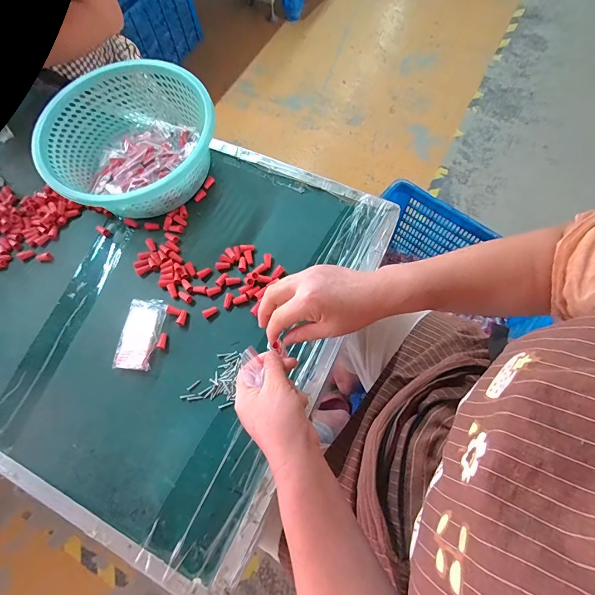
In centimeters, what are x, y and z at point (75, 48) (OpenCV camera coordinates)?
(-43.9, -49.2, 66.5)

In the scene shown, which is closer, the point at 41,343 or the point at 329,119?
the point at 41,343

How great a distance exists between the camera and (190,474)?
0.431 meters

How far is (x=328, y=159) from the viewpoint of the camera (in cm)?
155.8

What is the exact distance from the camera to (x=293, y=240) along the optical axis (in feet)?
1.782

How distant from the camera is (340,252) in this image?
533mm

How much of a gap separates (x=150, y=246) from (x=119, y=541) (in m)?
0.406

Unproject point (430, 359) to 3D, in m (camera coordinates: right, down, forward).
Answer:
(0.196, 0.092, 0.496)

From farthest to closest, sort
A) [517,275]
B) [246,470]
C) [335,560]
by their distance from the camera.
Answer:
[246,470]
[517,275]
[335,560]

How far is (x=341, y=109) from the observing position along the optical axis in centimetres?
164.4

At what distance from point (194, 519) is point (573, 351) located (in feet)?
1.422

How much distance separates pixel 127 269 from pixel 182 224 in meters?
0.114

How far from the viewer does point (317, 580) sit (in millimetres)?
261

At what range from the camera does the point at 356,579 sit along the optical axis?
264 mm

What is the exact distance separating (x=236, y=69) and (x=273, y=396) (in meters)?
2.171

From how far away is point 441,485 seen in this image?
0.232 meters

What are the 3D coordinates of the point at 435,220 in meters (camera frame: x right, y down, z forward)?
(0.456, -0.255, 1.115)

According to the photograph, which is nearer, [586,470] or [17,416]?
[586,470]

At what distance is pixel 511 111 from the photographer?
1.634 metres

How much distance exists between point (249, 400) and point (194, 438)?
162 millimetres

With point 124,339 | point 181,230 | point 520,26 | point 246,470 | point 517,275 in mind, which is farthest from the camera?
point 520,26

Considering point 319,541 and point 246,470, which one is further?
point 246,470

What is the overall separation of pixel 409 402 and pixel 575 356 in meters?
0.192
